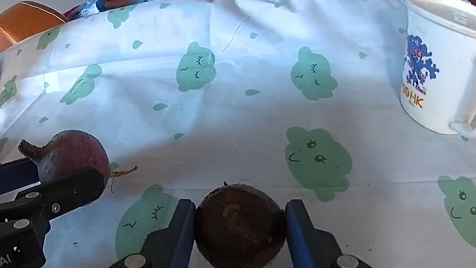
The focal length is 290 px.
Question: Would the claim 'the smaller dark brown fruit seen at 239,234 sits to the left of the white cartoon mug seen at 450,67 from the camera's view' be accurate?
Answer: yes

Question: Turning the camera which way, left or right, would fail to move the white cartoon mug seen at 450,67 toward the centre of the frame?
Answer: left

